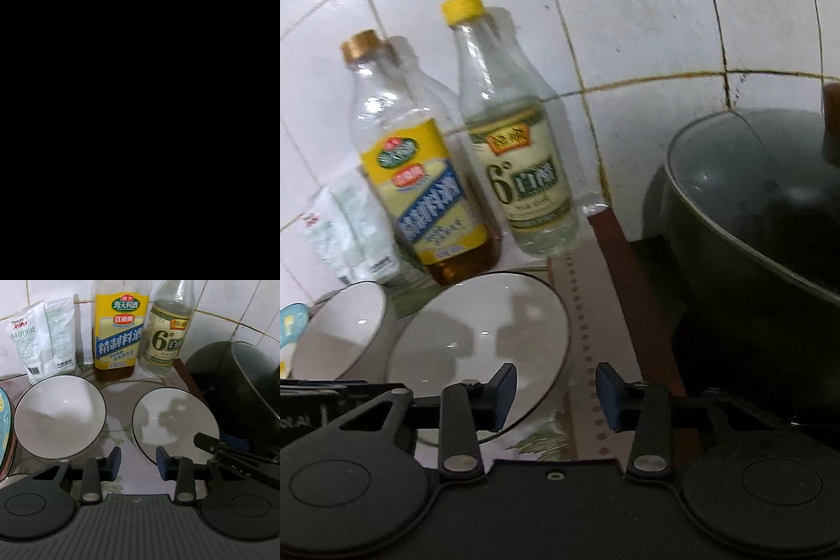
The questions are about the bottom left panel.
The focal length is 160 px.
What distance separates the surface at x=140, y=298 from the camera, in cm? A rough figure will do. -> 17 cm
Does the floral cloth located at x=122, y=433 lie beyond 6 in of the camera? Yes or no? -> Yes
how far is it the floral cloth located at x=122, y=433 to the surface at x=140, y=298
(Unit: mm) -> 195 mm
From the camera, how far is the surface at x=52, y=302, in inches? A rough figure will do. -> 6 in
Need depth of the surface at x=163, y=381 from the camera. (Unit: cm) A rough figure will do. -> 31 cm
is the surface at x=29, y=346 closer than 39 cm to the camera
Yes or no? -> Yes
